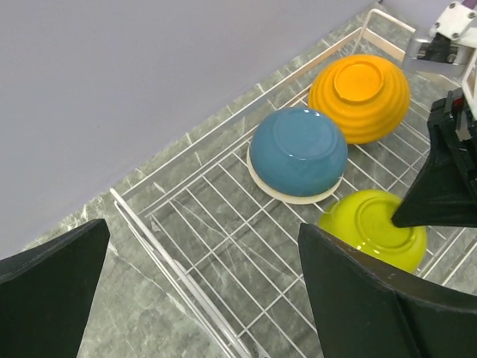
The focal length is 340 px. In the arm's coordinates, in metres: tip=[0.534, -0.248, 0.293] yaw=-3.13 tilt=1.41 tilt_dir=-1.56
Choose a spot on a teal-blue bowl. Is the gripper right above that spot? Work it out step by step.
Teal-blue bowl: pixel (297, 150)
Going straight down, the gripper lands at: (216, 323)
Offset right in the image ≈ 0.089 m
Offset up in the image ≈ 0.162 m
Image right, in the arm's axes = (cos(yaw), sin(yaw)) = (cos(-3.13), sin(-3.13)) = (-1.000, -0.012)
Image up, in the arm's axes = (-sin(yaw), cos(yaw)) = (0.012, -1.000)
Move = offset right × image right + offset up × image up = 0.089 × (-1.000, -0.012) + 0.162 × (0.012, -1.000) = (-0.087, -0.163) m
Goal = tip + move = (0.534, -0.248) + (-0.087, -0.163) = (0.447, -0.411) m
Length of the move = √((-0.087)² + (-0.163)²) = 0.185 m
Lined up (within 0.02 m)? 0.185 ≥ 0.02, so no
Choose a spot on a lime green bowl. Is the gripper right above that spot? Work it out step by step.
Lime green bowl: pixel (358, 219)
Going straight down, the gripper lands at: (216, 323)
Offset right in the image ≈ 0.144 m
Offset up in the image ≈ 0.084 m
Image right, in the arm's axes = (cos(yaw), sin(yaw)) = (cos(-3.13), sin(-3.13)) = (-1.000, -0.012)
Image up, in the arm's axes = (-sin(yaw), cos(yaw)) = (0.012, -1.000)
Move = offset right × image right + offset up × image up = 0.144 × (-1.000, -0.012) + 0.084 × (0.012, -1.000) = (-0.143, -0.086) m
Goal = tip + move = (0.534, -0.248) + (-0.143, -0.086) = (0.391, -0.334) m
Length of the move = √((-0.143)² + (-0.086)²) = 0.167 m
Lined up (within 0.02 m)? 0.167 ≥ 0.02, so no
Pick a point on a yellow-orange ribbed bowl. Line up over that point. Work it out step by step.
Yellow-orange ribbed bowl: pixel (360, 91)
Going straight down, the gripper lands at: (216, 323)
Offset right in the image ≈ 0.172 m
Offset up in the image ≈ 0.243 m
Image right, in the arm's axes = (cos(yaw), sin(yaw)) = (cos(-3.13), sin(-3.13)) = (-1.000, -0.012)
Image up, in the arm's axes = (-sin(yaw), cos(yaw)) = (0.012, -1.000)
Move = offset right × image right + offset up × image up = 0.172 × (-1.000, -0.012) + 0.243 × (0.012, -1.000) = (-0.169, -0.245) m
Goal = tip + move = (0.534, -0.248) + (-0.169, -0.245) = (0.365, -0.493) m
Length of the move = √((-0.169)² + (-0.245)²) = 0.298 m
Lined up before moving (within 0.02 m)? 0.298 ≥ 0.02, so no
